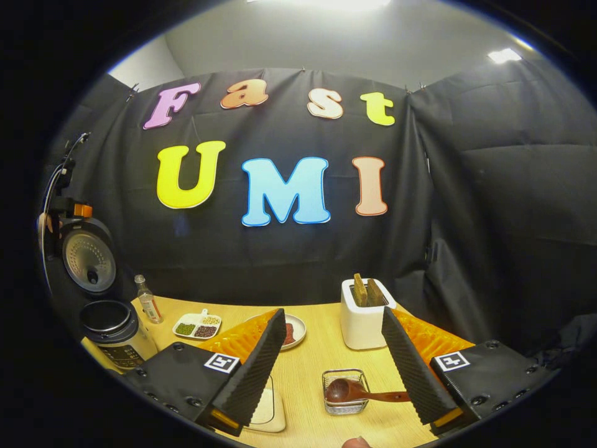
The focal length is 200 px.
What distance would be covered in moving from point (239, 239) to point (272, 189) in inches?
10.76

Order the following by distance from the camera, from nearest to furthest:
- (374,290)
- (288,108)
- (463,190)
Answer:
(374,290), (463,190), (288,108)

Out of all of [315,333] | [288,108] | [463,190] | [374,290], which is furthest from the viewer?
[288,108]

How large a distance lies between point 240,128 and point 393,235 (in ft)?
3.142

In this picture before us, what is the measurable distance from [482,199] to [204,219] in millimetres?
1163

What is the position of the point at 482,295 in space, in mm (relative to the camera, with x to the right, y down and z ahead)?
(712, 332, 486)

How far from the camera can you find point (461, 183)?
25.60 inches

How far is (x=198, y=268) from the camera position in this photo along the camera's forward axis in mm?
789

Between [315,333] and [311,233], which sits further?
[311,233]

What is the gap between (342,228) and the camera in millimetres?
883

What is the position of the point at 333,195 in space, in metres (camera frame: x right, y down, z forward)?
(0.151, -0.147, 0.875)

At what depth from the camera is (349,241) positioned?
0.889 m

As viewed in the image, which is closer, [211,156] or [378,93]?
[211,156]

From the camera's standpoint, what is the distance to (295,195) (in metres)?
0.849

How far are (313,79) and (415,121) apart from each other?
0.680 meters

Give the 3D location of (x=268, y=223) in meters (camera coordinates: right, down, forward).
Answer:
(-0.125, -0.005, 0.838)

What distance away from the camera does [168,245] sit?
75.8cm

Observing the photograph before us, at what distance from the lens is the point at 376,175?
90.2 cm

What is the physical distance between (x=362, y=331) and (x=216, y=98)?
50.29 inches

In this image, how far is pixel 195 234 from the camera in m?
0.785

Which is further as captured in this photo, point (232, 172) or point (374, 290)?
point (232, 172)

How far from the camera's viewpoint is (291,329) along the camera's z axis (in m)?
0.527

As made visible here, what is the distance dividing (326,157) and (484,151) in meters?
0.725
